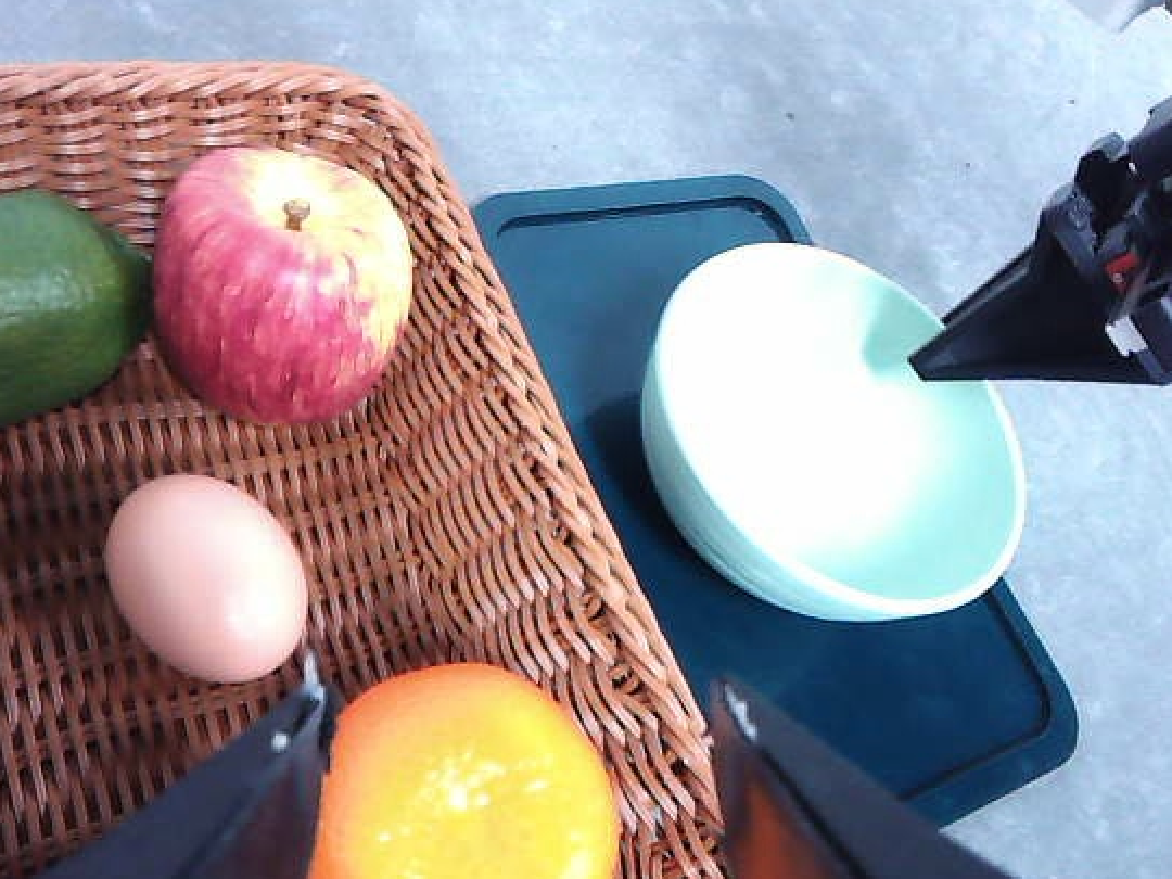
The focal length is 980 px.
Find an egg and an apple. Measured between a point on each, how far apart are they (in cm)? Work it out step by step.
Egg: at (205, 571), depth ≈ 24.1 cm
Apple: at (281, 248), depth ≈ 25.3 cm
Offset in the image plane ≈ 8.3 cm
Depth offset = 25.3 − 24.1 = 1.2 cm
Straight-line distance = √(offset in the image plane² + depth offset²) = √(8.3² + 1.2²) = 8.4 cm
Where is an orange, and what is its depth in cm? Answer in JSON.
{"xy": [465, 856], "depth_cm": 21.2}
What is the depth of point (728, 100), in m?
0.486
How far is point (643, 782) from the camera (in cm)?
25.4
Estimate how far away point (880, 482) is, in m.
0.374
